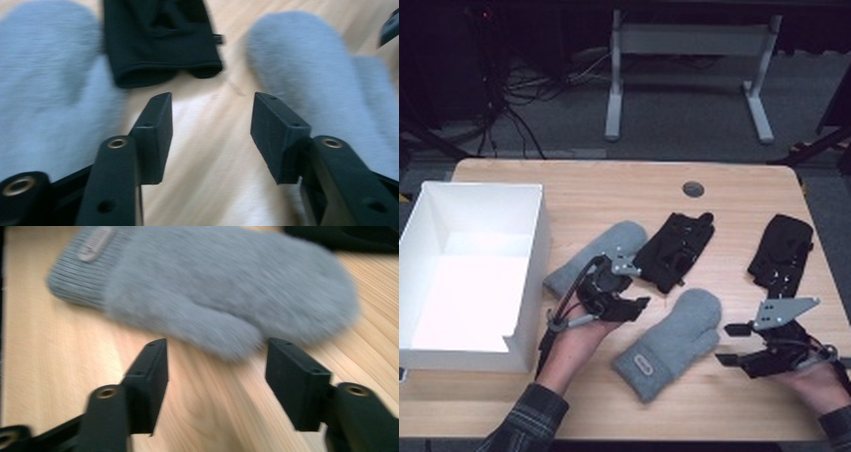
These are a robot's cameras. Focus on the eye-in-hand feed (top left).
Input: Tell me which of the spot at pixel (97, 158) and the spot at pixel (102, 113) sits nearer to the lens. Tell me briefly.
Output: That would be the spot at pixel (97, 158).
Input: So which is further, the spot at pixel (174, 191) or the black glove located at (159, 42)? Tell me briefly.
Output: It's the black glove located at (159, 42).
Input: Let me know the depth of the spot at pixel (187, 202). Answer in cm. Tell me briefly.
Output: 14 cm from the camera.
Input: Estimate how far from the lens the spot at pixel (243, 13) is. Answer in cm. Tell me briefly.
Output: Depth: 21 cm.
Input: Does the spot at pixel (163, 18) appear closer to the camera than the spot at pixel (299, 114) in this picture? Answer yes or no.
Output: no
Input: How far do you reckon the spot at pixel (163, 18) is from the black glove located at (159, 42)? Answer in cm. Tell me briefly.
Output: 4 cm
